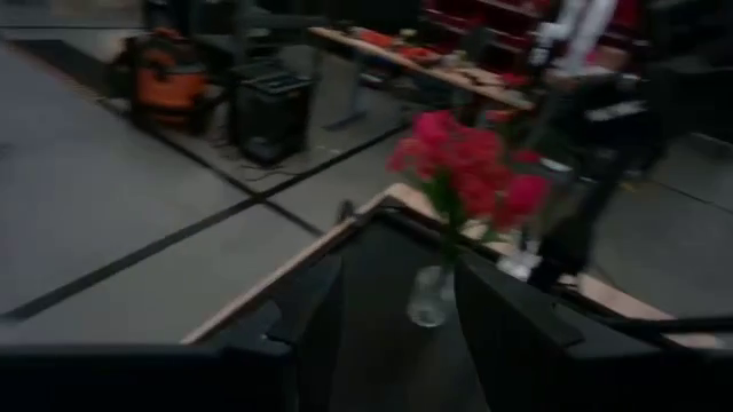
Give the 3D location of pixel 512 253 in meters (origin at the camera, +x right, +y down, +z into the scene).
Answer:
(0.309, 0.096, 0.797)

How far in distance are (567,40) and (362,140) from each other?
5.741 feet

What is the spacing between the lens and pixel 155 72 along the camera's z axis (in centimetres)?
247.2

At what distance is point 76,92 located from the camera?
2.881 m

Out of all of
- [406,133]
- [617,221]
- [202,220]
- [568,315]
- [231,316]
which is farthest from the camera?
[406,133]

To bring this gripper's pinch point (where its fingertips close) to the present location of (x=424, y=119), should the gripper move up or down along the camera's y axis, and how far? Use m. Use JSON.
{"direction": "up", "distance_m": 0.138}

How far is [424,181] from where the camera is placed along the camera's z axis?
0.497 m

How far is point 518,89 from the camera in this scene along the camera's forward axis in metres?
2.580

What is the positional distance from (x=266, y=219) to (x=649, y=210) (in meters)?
3.322

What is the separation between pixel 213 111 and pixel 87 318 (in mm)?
2016

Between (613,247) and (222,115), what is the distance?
3148 mm

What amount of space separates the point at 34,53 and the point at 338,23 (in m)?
2.721

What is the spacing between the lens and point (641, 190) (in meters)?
3.645

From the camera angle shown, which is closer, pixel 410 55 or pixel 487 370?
pixel 487 370

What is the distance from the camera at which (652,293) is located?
2262mm

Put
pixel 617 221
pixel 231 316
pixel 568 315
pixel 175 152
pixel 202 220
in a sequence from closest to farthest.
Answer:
1. pixel 568 315
2. pixel 231 316
3. pixel 202 220
4. pixel 175 152
5. pixel 617 221

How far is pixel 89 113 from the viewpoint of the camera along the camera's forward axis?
2.650 m

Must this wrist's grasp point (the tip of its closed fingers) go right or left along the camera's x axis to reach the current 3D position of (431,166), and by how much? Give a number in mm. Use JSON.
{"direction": "right", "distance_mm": 70}

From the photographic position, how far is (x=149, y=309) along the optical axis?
1500 millimetres

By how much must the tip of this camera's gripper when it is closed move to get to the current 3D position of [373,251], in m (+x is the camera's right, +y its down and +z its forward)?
(0.000, 0.065, 0.631)

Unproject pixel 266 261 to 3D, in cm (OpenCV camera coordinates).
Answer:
(-51.8, 26.5, 187.0)

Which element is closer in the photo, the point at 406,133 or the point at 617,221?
the point at 617,221

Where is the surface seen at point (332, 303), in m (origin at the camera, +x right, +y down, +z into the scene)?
(-0.008, 0.021, 0.084)

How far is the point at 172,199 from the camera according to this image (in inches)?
82.77

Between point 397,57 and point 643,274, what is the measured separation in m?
2.282

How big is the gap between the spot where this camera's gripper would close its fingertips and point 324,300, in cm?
3.8

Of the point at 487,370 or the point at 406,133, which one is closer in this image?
the point at 487,370
